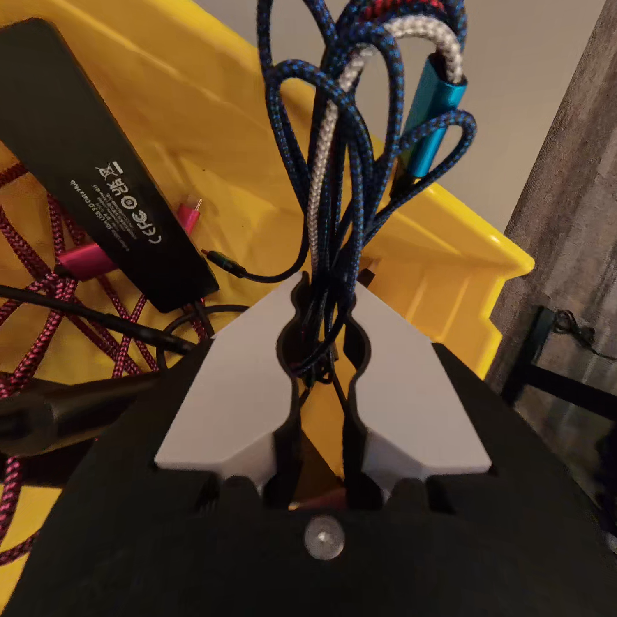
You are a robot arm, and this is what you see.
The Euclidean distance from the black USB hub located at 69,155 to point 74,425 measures 3 inches.
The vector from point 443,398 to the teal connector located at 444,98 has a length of 3 inches.
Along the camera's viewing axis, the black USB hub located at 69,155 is 4 inches out.
